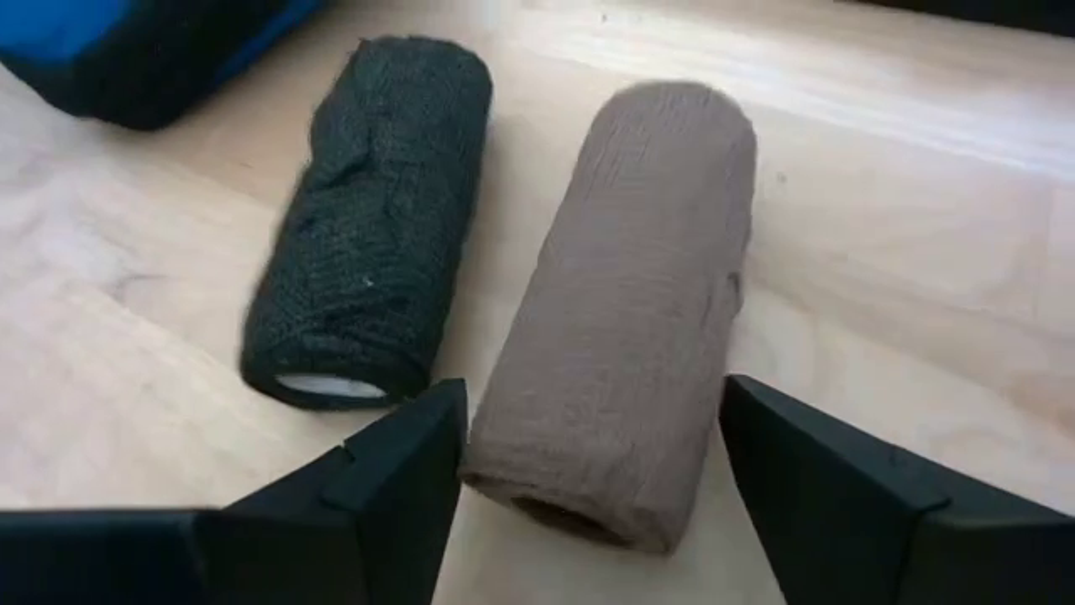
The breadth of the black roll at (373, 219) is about 0.042 metres.
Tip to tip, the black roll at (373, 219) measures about 0.101 metres.
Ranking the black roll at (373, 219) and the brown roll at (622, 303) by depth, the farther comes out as the black roll.
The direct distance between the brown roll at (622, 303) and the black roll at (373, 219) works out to 0.059 metres.
